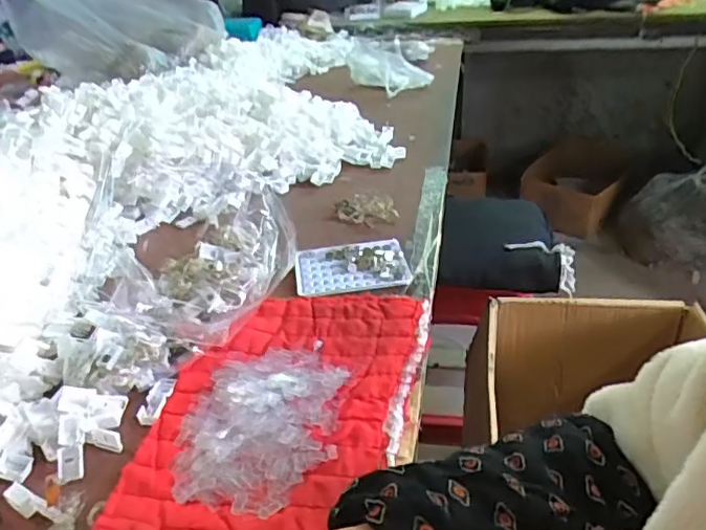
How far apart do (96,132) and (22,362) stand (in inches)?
19.28

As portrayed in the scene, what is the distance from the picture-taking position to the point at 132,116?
3.171 feet

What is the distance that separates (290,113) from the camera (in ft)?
3.501

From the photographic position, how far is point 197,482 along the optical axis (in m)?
0.469

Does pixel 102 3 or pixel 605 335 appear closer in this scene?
pixel 605 335

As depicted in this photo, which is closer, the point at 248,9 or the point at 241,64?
the point at 241,64

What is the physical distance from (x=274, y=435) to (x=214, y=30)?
4.309ft

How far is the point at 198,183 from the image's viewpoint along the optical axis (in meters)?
0.898

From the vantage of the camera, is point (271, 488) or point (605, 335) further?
point (605, 335)

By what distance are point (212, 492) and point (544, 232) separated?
88.1cm

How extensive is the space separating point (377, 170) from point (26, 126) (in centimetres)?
53.1

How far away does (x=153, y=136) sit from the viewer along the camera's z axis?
3.041ft

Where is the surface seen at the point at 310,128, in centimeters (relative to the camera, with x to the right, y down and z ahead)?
(-7.3, -23.6, 104.5)

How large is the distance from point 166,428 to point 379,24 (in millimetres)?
1852

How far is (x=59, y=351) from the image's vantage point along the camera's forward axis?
1.986 ft

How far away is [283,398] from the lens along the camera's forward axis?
52.9cm

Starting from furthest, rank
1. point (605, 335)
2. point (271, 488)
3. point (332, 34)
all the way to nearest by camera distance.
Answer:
point (332, 34) > point (605, 335) > point (271, 488)

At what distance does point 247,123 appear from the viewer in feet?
3.326

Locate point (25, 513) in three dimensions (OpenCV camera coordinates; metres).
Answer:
(-0.251, 0.191, 0.463)

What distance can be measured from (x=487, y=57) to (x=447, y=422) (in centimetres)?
134.2

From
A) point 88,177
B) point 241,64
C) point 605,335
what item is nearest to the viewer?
point 88,177

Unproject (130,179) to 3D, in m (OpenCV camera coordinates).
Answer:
(-0.321, -0.123, 0.872)
